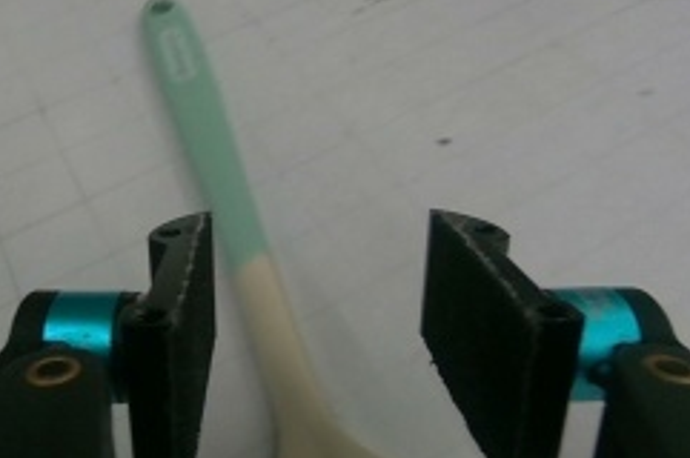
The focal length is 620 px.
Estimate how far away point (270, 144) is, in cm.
16.9
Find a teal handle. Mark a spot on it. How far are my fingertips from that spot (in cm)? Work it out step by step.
Where the fingertips would meet: at (306, 276), depth: about 11.2 cm
Teal handle: at (170, 38), depth: about 19.6 cm
Forward = object depth - fingertip depth = 19.6 - 11.2 = 8.4 cm
Right of the fingertips: about -3.6 cm
Down from the fingertips: about -7.0 cm
Distance = sqrt(forward^2 + right^2 + down^2) = sqrt(8.4^2 + (-3.6)^2 + (-7.0)^2) = 11.5 cm
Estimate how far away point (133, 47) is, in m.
0.196
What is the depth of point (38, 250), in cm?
15.5
